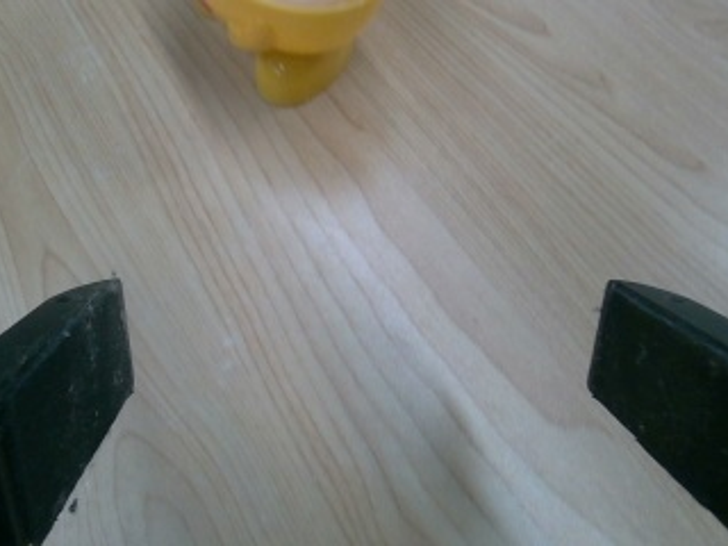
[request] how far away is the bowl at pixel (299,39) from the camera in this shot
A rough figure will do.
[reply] 6 in
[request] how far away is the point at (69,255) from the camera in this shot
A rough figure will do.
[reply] 7 in
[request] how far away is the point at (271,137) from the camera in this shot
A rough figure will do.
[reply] 8 in
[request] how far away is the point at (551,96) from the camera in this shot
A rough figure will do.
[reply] 8 in
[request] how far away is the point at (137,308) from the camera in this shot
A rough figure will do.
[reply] 7 in
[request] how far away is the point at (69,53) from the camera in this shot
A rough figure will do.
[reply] 8 in
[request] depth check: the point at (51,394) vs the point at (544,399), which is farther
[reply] the point at (544,399)
